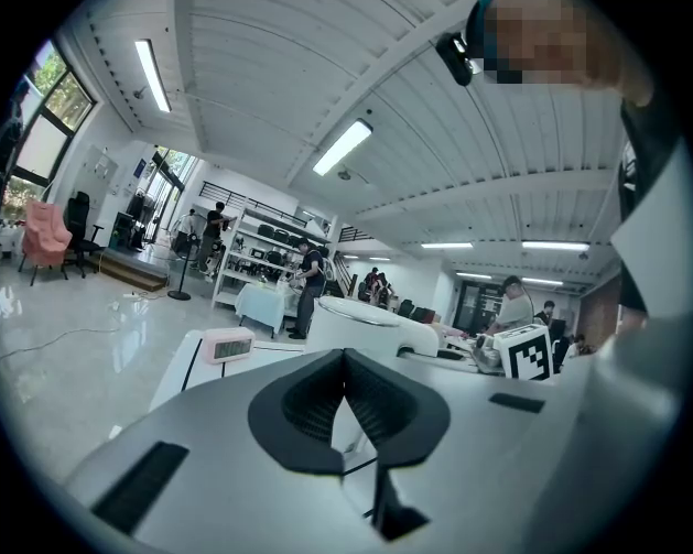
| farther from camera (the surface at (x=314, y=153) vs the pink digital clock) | The surface at (x=314, y=153). |
